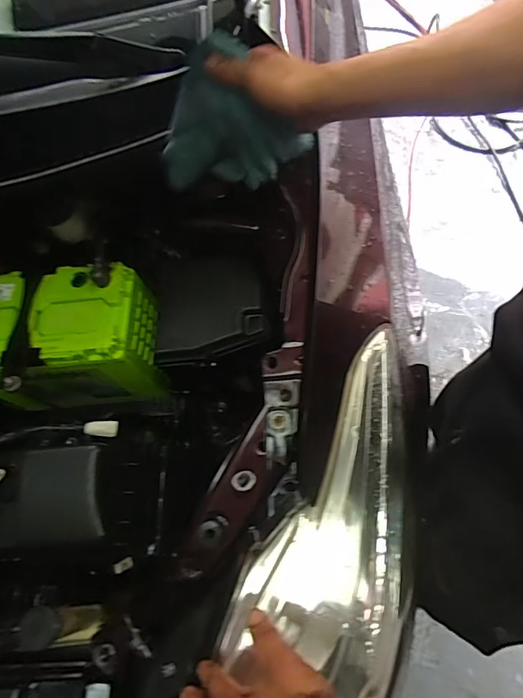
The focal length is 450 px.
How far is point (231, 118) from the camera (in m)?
0.457
